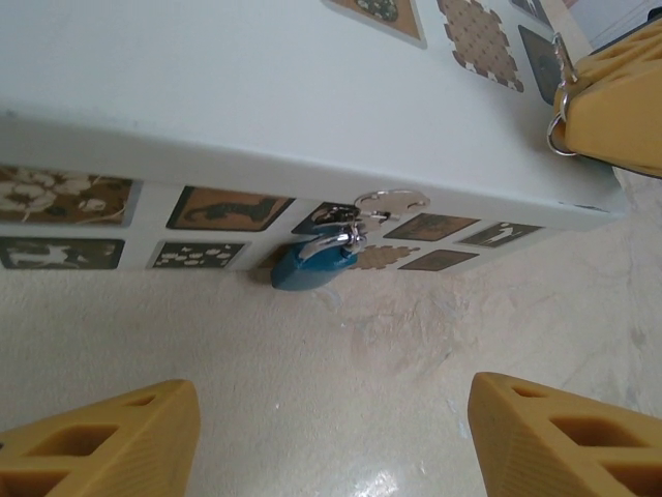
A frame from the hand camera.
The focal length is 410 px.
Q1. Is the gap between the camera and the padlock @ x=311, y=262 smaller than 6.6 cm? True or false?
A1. false

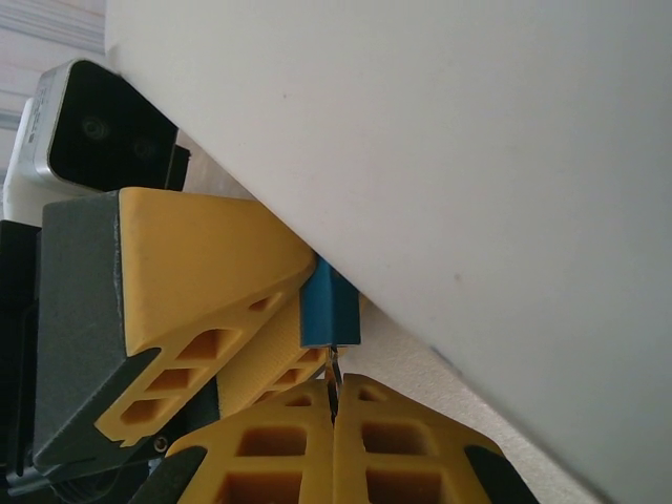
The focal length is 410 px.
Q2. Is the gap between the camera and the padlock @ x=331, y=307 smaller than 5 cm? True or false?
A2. false

